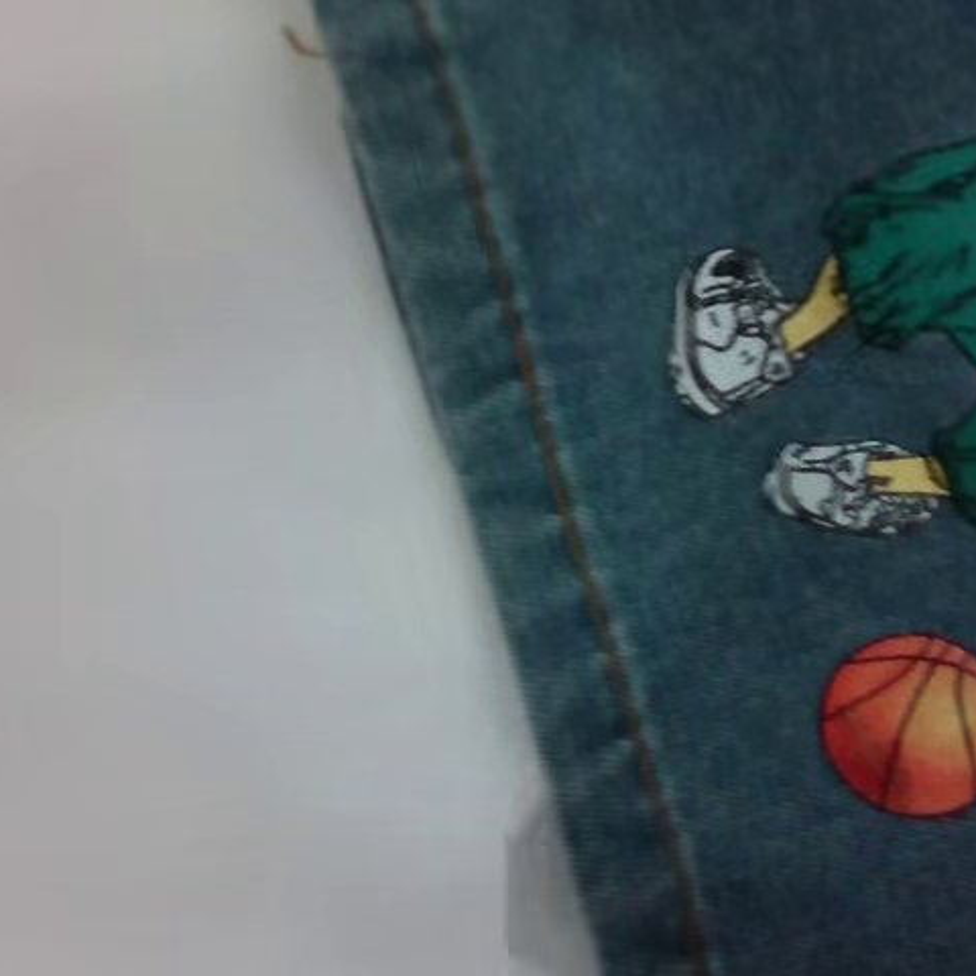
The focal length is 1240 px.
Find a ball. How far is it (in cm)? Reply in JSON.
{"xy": [918, 712], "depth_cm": 19.0}
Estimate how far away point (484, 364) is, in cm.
19.8
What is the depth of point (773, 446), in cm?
19.2
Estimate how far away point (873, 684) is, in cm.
19.1
